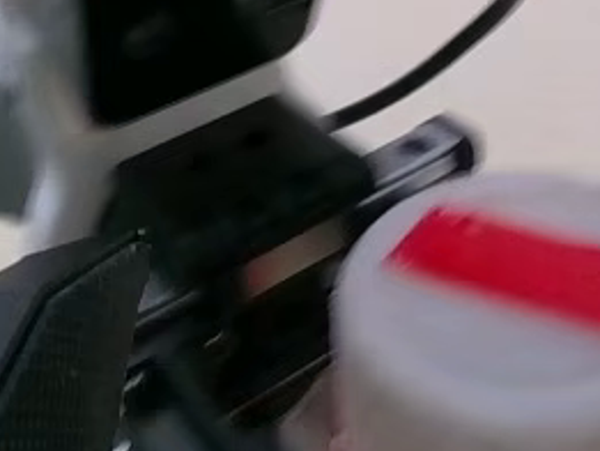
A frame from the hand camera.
1. What's the depth of the spot at <118, 380> in this frame? I need it in inches. Number only.
3.6
2. Of the two, the spot at <63, 346> and the cap near <525, 330>, which one is farther back?
cap near <525, 330>
3. How far are the spot at <63, 346> and the cap near <525, 330> from each other? I need it in inches. Number only.
2.1
4. Tell me how far it is between the spot at <279, 302> and the spot at <419, 139>. I need it in inches. Number only.
1.8
5. At what distance from the camera does the spot at <122, 325> appear? I need it in inches. Number only.
3.7
6. Distance of the spot at <74, 390> from the lens? I need it in inches. Number only.
3.2
7. what depth is the spot at <279, 302> at
I need it in inches. Number only.
6.2
